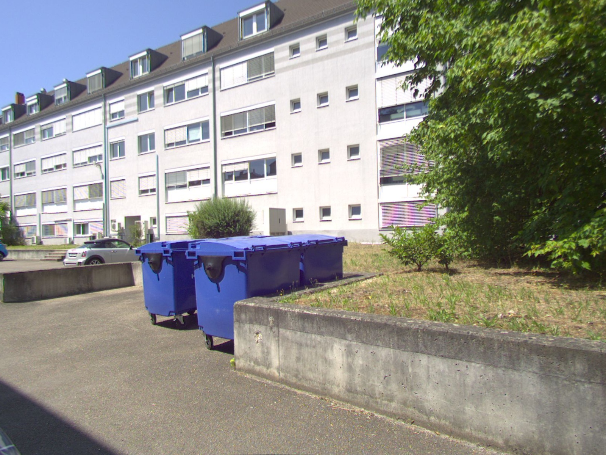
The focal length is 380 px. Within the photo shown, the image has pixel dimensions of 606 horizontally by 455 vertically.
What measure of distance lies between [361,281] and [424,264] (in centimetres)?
257

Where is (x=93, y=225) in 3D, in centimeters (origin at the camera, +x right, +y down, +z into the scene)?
(-1757, -16, 3056)

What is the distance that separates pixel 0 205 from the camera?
34.0 m

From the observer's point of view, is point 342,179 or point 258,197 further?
point 258,197

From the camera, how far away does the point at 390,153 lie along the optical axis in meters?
19.1

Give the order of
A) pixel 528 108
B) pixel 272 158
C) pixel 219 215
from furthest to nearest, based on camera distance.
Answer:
pixel 272 158, pixel 219 215, pixel 528 108

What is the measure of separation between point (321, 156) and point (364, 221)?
14.3 feet

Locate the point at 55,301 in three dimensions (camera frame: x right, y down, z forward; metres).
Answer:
(-5.56, 1.61, 8.10)

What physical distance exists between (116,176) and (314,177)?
57.2 feet

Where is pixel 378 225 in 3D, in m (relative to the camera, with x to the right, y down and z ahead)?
(3.81, -0.11, 19.42)

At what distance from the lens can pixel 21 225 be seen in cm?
3597

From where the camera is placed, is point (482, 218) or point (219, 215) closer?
point (482, 218)

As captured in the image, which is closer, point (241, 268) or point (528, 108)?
point (241, 268)

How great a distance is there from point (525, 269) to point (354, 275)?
99.7 inches

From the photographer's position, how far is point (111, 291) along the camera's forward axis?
940 cm

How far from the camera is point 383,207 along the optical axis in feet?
63.7

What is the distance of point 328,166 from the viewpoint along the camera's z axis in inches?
813

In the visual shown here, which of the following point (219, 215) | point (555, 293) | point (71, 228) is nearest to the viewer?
point (555, 293)

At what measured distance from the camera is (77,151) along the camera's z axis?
31.6 meters

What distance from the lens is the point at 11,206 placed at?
3676 cm

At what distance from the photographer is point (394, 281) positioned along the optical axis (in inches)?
195

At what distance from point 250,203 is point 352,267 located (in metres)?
16.7

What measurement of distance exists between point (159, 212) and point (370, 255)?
20.4m
